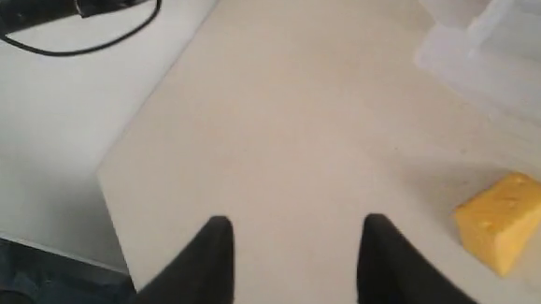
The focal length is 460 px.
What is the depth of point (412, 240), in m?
0.38
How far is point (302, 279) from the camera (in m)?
0.43
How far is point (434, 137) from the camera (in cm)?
41.1
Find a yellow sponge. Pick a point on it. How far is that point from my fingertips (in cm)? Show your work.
Where the fingertips would meet: at (295, 247), depth ≈ 12.0 cm
Yellow sponge: at (505, 218), depth ≈ 30.1 cm
Ahead = object depth − fingertip depth = 30.1 − 12.0 = 18.1 cm
Right of the fingertips ≈ 13.5 cm
Down from the fingertips ≈ 2.9 cm
Total distance = √(ahead² + right² + down²) = √(18.1² + 13.5² + 2.9²) = 22.8 cm
